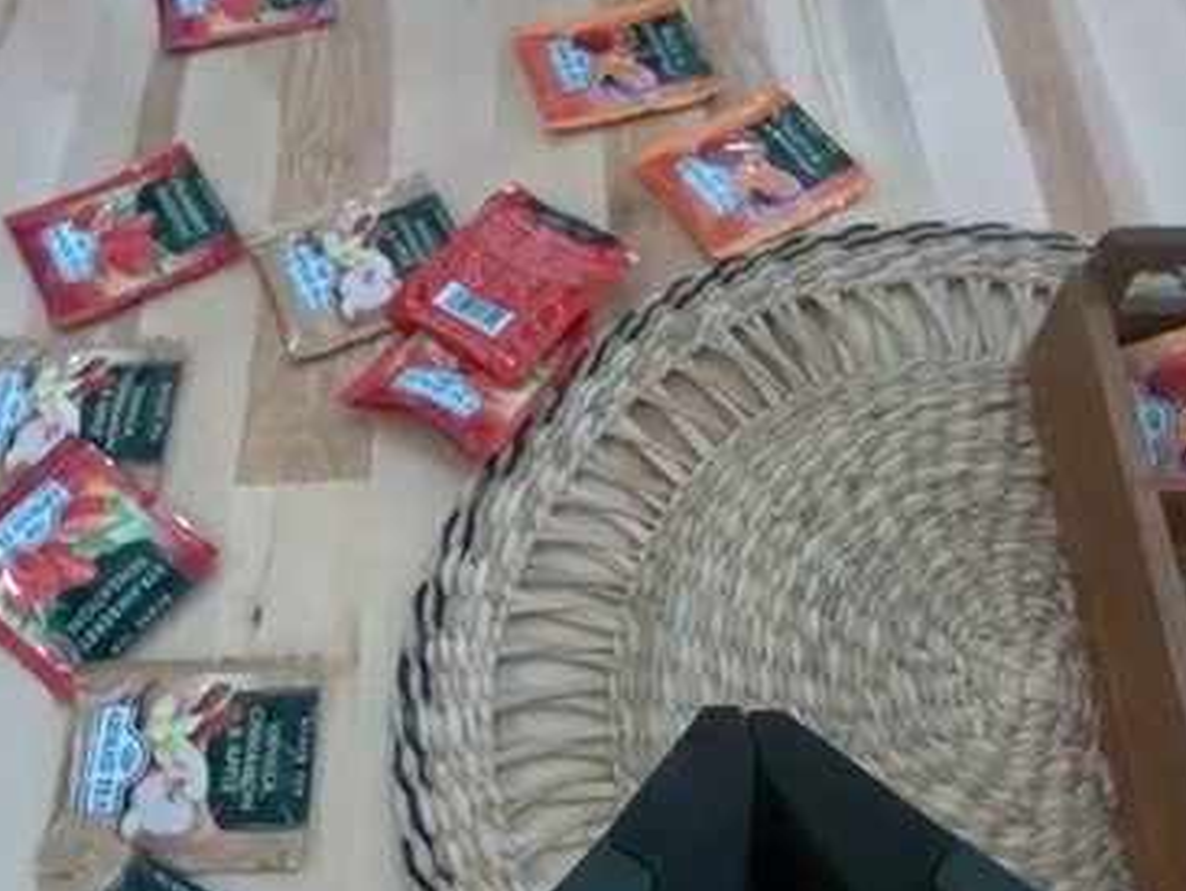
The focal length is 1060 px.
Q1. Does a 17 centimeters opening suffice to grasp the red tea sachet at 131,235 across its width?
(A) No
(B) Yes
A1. B

